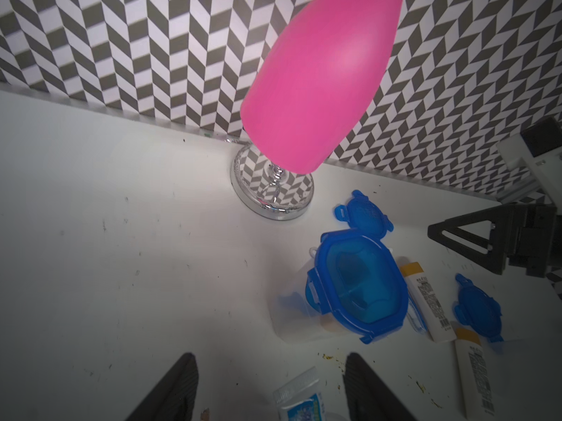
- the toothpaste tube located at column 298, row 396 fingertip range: 0.224 m
